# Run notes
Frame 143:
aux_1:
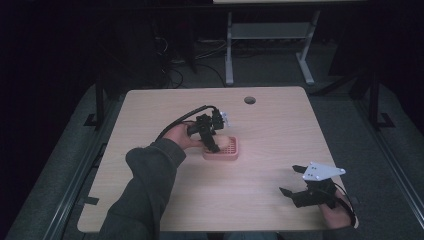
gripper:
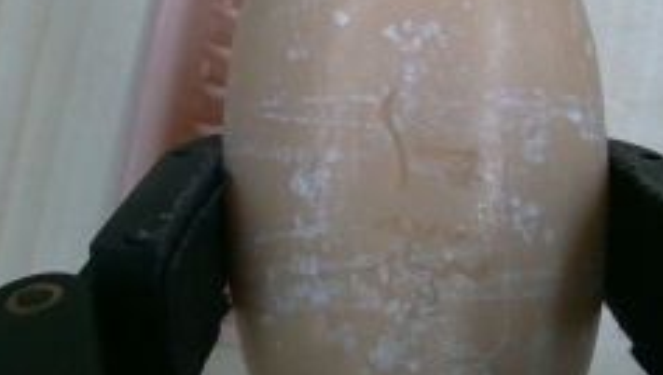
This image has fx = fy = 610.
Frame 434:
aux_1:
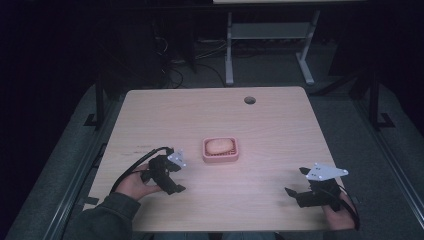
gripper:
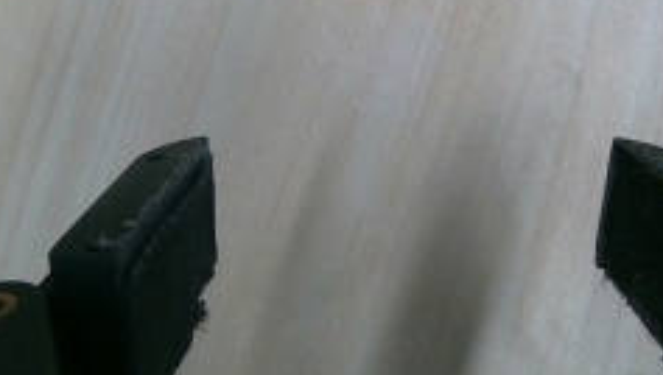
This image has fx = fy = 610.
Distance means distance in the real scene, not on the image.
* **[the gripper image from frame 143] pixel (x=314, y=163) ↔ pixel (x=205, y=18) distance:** 9 centimetres
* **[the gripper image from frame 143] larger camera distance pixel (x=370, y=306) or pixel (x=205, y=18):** pixel (x=205, y=18)
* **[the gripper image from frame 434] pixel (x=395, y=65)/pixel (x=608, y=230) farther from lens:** pixel (x=395, y=65)
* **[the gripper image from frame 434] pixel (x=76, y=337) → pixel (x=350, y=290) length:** 8 centimetres
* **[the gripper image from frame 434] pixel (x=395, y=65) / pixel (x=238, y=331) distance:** 7 centimetres
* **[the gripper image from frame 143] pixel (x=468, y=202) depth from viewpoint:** 8 centimetres
